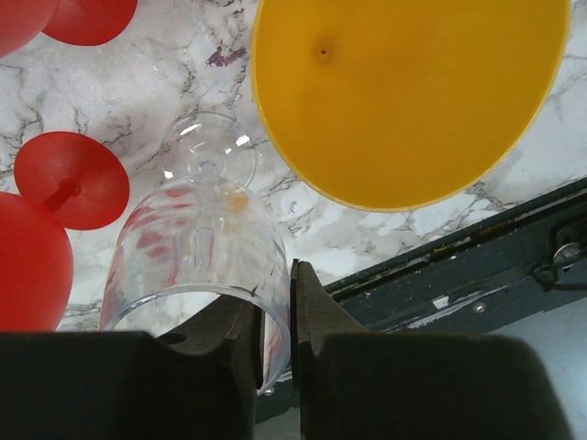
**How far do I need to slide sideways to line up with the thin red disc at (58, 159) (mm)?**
left: 157 millimeters

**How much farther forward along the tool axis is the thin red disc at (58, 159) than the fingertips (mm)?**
about 110 millimeters

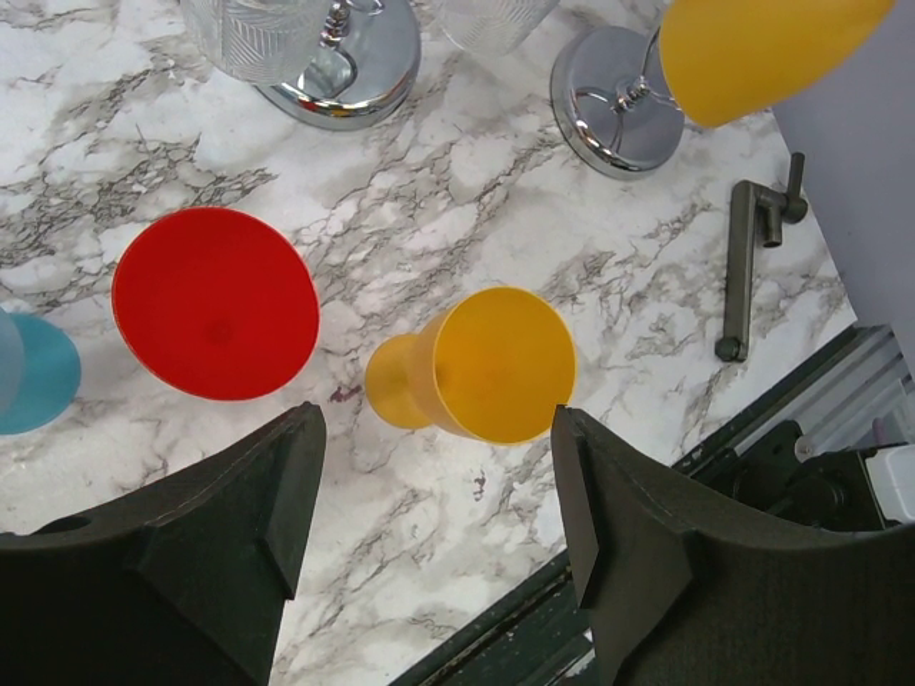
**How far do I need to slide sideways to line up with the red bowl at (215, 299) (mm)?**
left: 104 millimeters

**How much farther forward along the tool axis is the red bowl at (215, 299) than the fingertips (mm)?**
about 97 millimeters

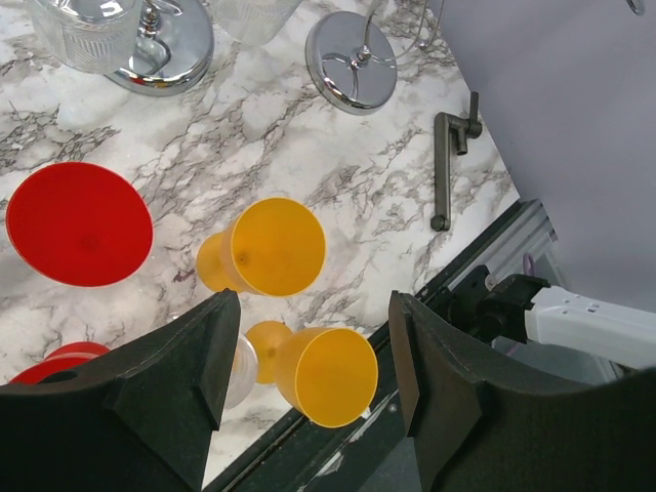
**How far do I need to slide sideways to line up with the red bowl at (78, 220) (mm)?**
left: 179 millimeters

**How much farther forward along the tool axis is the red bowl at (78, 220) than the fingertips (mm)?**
about 124 millimeters

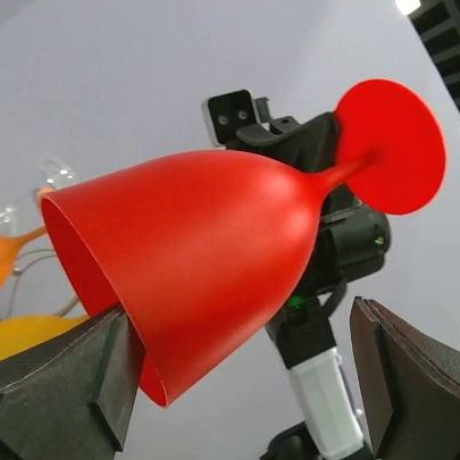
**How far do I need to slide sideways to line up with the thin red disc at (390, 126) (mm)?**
right: 68 millimeters

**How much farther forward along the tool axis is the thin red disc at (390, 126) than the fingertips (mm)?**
about 111 millimeters

